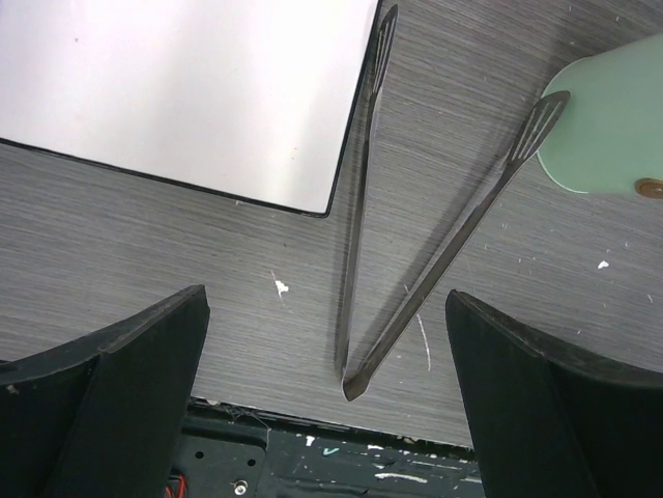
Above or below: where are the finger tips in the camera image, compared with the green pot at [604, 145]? The finger tips appear below the green pot at [604, 145] in the camera image.
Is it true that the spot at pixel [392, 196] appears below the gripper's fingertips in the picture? No.
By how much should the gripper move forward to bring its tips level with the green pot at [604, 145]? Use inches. In the pointing direction, the distance still to close between the jaws and the green pot at [604, 145] is 5.4 inches.
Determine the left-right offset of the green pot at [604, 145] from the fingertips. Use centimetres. With respect to the gripper tips, the lateral displacement of the green pot at [604, 145] is 17.7 centimetres to the right.
